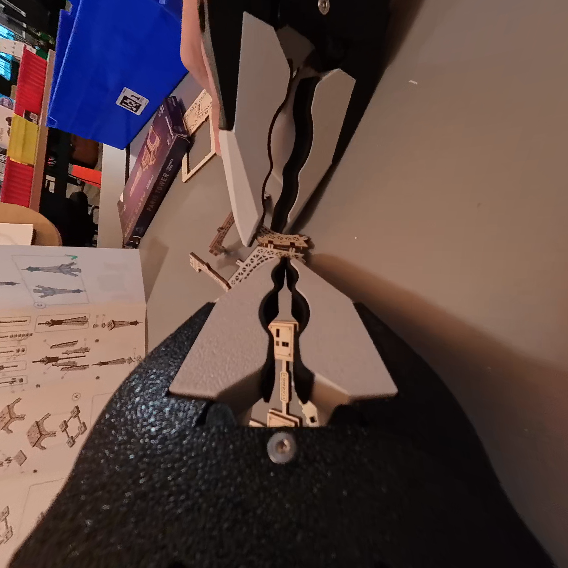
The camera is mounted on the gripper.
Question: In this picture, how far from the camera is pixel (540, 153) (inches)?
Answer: That's 3.6 inches.

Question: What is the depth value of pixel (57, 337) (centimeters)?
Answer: Close to 26.9 centimeters.

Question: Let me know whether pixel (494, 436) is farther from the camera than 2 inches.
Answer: yes

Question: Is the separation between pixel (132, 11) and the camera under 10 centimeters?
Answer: no

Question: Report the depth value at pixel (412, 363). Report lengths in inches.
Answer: 2.9 inches, roughly.

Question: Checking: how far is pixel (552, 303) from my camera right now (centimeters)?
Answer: Depth: 8.6 centimeters.

